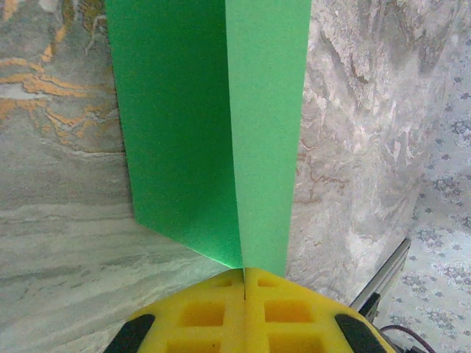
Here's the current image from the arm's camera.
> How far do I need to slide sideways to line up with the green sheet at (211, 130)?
Left 8 mm
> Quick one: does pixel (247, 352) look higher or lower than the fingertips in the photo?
Lower
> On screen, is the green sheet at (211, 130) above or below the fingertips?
Above
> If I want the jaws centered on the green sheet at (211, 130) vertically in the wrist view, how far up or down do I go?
Up 52 mm
